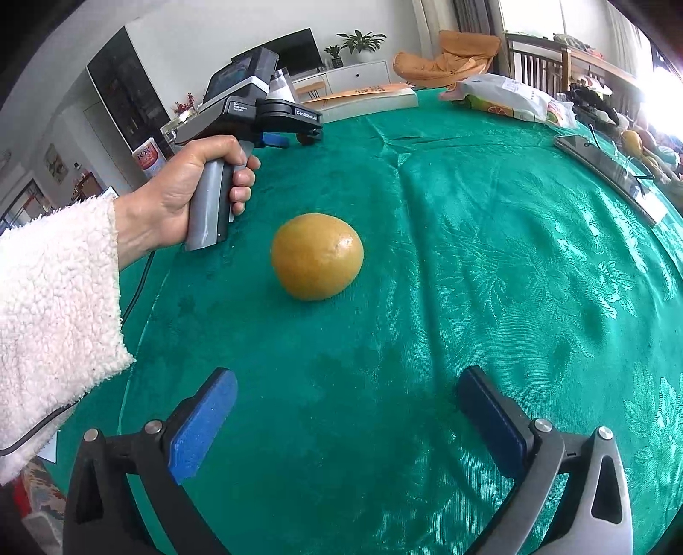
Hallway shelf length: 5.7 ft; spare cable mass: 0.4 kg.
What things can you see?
A round fruit, a green tablecloth, a hand holding a device, gripper fingers, a plastic bag, an orange chair, potted plants and a screen.
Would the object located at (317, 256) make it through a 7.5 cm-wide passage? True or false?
true
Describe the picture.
A round yellow-orange fruit sits on a green-covered table between two gripper fingers, while a hand in a fluffy white sleeve holds a grey and black handheld device.
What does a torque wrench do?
It tightens a fastener to a chosen torque.
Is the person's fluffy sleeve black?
No, it's white.
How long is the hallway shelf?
The hallway shelf is 5.7 ft long.
